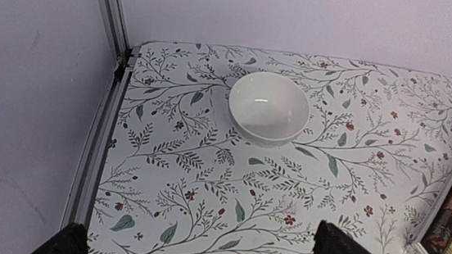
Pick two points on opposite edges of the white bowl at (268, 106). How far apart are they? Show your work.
Actual span ~ 10.4 cm
Opposite edges: (246, 132), (290, 79)
Span in the image = sqrt((290 - 246)**2 + (132 - 79)**2) = 69 px
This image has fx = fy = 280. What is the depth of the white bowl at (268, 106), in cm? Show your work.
Depth = focal length * actual span / span in the image = 280 * 10.4 / 69 = 42.2 cm
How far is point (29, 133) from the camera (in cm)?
29.2
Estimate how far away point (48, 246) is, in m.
0.072
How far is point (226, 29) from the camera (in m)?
0.518
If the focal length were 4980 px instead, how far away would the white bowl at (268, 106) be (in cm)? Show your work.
Depth = focal length * actual span / span in the image = 4980 * 10.4 / 69 = 750.6 cm
